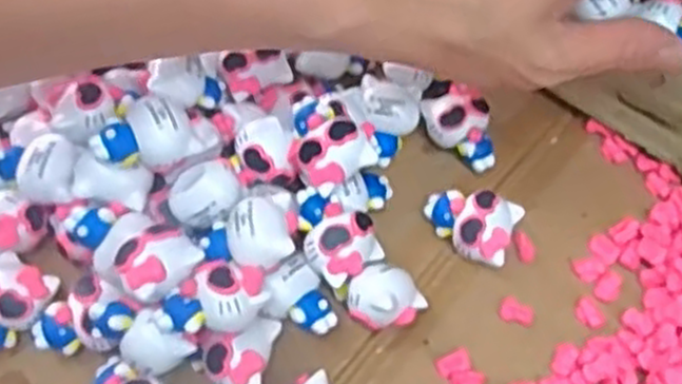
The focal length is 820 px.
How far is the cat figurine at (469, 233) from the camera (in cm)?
31.0
